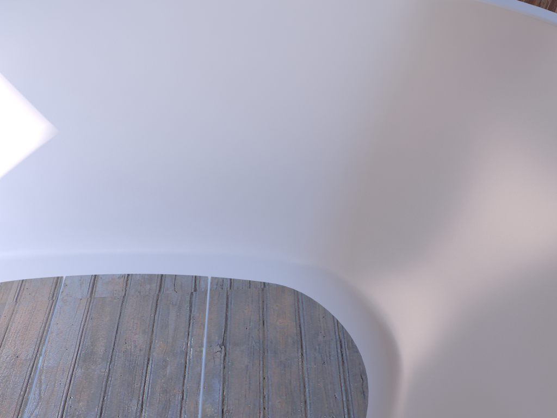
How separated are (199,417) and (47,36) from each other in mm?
850

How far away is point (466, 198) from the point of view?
92 centimetres

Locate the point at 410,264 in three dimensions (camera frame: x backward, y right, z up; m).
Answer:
(-1.05, 0.29, -0.12)

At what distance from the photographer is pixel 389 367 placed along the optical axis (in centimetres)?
106

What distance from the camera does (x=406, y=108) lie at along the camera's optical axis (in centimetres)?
94

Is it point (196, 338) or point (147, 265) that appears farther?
point (147, 265)

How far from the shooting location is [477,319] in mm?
911

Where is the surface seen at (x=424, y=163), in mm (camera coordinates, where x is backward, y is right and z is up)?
(-965, 292, 91)

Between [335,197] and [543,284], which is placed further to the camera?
[335,197]

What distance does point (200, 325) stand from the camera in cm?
117

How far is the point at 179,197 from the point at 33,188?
0.36m

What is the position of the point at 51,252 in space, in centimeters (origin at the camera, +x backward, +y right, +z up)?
(-129, -61, -12)

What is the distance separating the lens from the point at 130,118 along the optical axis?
108 centimetres

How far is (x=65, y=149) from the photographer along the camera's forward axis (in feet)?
3.72

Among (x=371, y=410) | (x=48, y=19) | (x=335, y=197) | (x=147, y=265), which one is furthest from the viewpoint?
(x=147, y=265)

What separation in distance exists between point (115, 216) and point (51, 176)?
179 millimetres

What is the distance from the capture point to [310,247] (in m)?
1.20

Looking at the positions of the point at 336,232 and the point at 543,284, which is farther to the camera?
the point at 336,232

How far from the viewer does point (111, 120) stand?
1082 millimetres

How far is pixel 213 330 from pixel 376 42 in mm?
738

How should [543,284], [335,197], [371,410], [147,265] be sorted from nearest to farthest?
1. [543,284]
2. [371,410]
3. [335,197]
4. [147,265]

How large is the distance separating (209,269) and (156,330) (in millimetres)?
200

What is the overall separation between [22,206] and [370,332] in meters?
0.92
